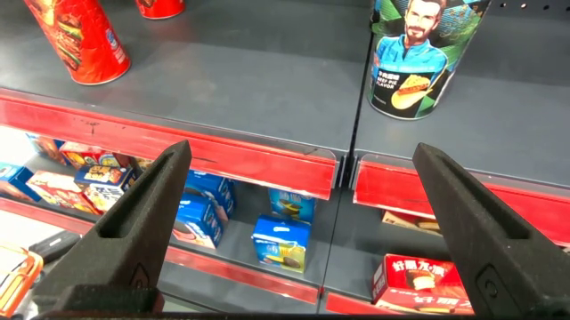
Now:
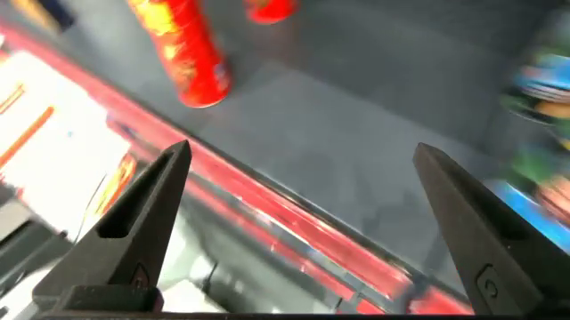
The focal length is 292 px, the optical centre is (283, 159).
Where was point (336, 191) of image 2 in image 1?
[247, 114]
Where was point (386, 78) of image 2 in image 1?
[274, 36]
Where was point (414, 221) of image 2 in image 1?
[324, 117]
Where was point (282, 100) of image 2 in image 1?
[183, 65]
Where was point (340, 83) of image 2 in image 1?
[235, 45]
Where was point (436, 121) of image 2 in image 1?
[322, 53]
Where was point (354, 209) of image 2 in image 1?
[268, 122]
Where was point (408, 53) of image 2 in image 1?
[287, 19]
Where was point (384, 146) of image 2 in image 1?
[283, 75]
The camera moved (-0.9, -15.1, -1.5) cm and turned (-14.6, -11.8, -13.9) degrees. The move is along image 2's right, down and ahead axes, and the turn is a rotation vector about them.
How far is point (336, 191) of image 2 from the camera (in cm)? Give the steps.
In image 1: (247, 114)
Lens distortion: small
With the camera's turn undone = (247, 114) rotated by (14.6, 11.8, 13.9) degrees = (329, 33)
Shift in y = 33 - 191 = -158 px
Pixels from centre = 33 - 159 = -126 px
Depth = (focal length * move down - pixels from centre * move ahead) / shift = (292 * (-15.1) - (-126) * (-1.5)) / (-158) = (-4409.2 - 189) / (-158) = -4598.2 / (-158) = 29.1 cm
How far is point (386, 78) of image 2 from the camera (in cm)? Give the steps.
In image 1: (274, 36)
Lens distortion: small
With the camera's turn undone = (274, 36) rotated by (14.6, 11.8, 13.9) degrees = (384, -60)
Shift in y = -60 - 78 = -138 px
Pixels from centre = -60 - 159 = -219 px
Depth = (focal length * move down - pixels from centre * move ahead) / shift = (292 * (-15.1) - (-219) * (-1.5)) / (-138) = (-4409.2 - 328.5) / (-138) = -4737.7 / (-138) = 34.3 cm
